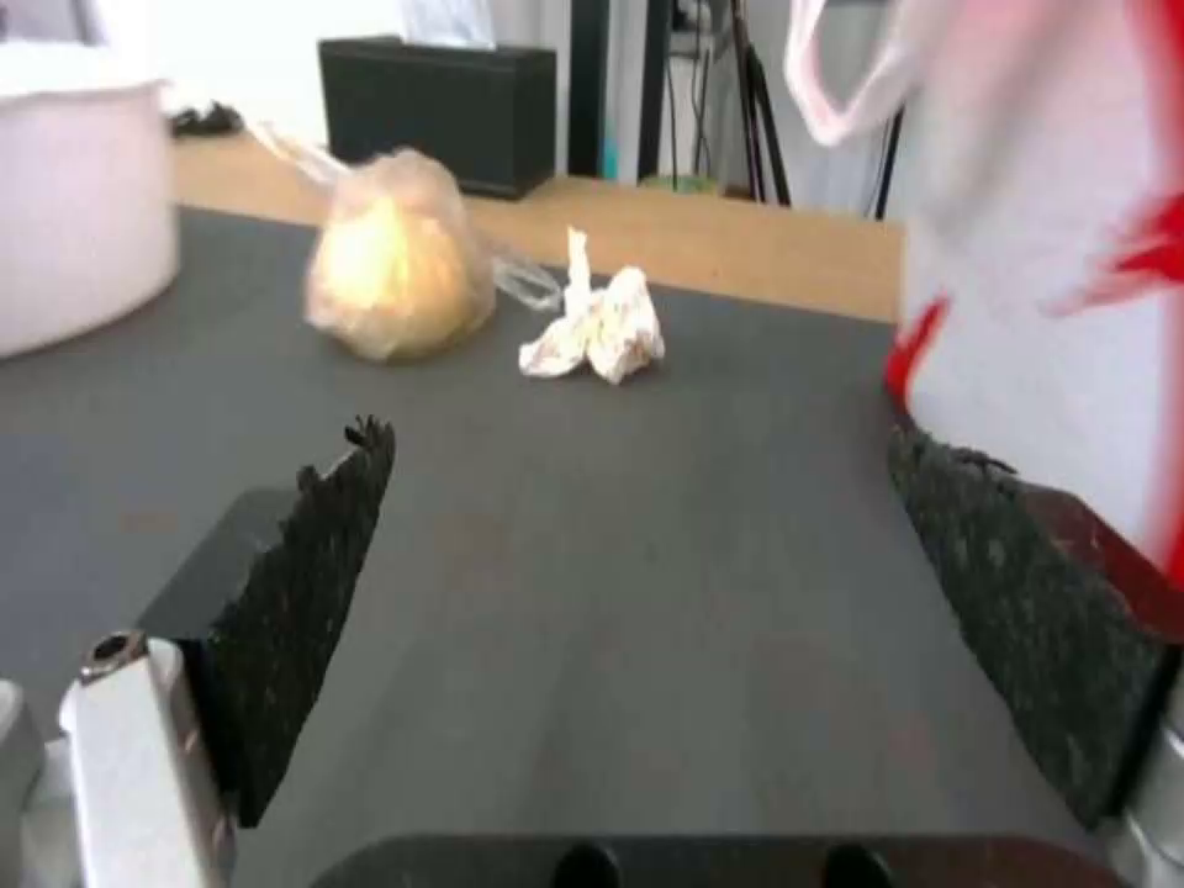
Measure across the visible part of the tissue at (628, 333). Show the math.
Physical size ≈ 5.4 cm
Opposite edges: (564, 307), (664, 348)
Size in pixels = √((664 − 564)² + (348 − 307)²) = 108 px
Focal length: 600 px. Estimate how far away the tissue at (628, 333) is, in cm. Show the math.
Depth = focal length × physical size / size in pixels = 600 × 5.4 / 108 = 30.0 cm
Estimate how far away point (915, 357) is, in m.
0.241
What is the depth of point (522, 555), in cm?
20.9
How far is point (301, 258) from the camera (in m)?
0.376
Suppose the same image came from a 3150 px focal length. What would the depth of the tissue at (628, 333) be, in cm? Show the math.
Depth = focal length × physical size / size in pixels = 3150 × 5.4 / 108 = 157.5 cm
